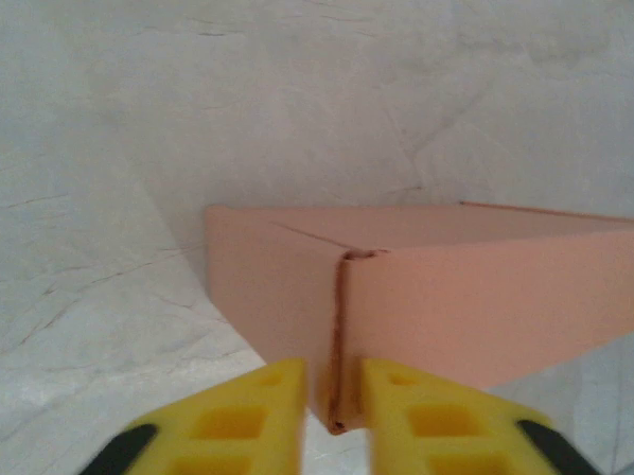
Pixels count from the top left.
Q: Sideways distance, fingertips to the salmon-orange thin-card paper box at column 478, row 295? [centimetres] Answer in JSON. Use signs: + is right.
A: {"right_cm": 4}
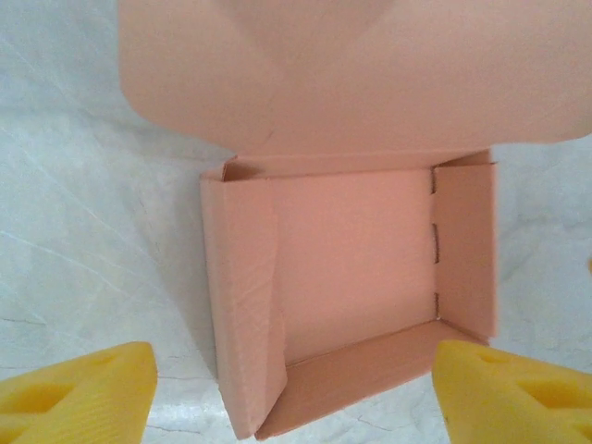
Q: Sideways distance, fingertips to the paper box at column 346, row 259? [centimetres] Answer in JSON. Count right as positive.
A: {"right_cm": 3}
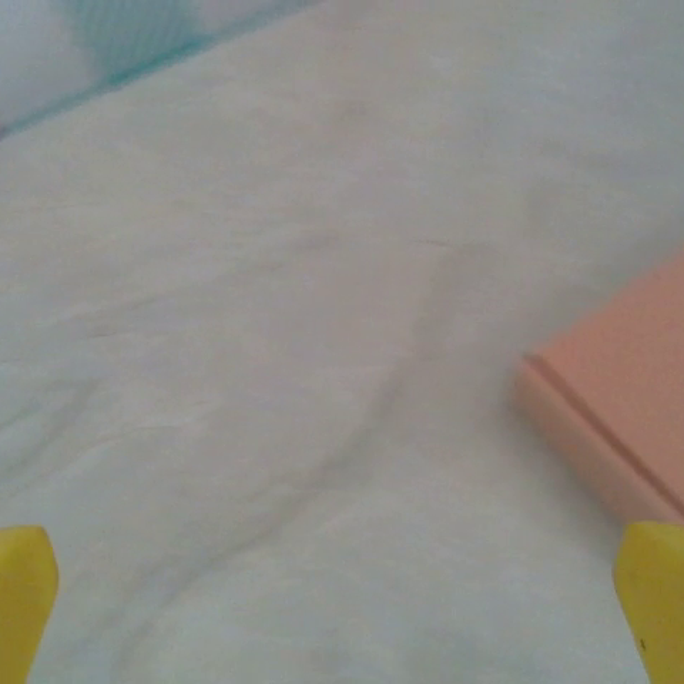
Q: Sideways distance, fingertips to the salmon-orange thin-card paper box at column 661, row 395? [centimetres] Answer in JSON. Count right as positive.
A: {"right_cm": 12}
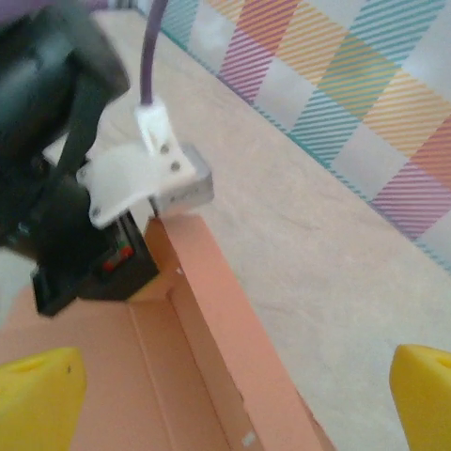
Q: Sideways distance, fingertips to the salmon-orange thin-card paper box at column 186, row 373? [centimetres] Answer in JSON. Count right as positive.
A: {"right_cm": -4}
